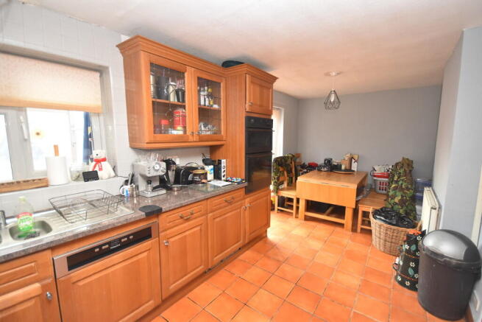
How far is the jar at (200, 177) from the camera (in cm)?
235.1
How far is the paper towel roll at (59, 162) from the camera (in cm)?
158.2
